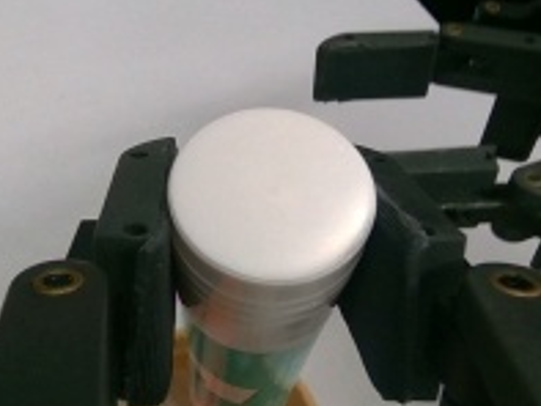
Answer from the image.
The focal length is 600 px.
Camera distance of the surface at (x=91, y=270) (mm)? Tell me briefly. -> In camera coordinates, the surface at (x=91, y=270) has a depth of 75 mm.
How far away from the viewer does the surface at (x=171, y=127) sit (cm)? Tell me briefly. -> From the lens, the surface at (x=171, y=127) is about 30.3 cm away.
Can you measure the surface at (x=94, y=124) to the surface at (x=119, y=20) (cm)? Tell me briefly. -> The distance from the surface at (x=94, y=124) to the surface at (x=119, y=20) is 7.5 cm.
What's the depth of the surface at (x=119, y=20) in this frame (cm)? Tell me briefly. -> In this image, the depth of the surface at (x=119, y=20) is roughly 31.9 cm.
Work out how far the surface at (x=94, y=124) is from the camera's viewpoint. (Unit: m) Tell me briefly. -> The surface at (x=94, y=124) sits 0.279 m from the camera.
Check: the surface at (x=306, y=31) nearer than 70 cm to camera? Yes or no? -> yes
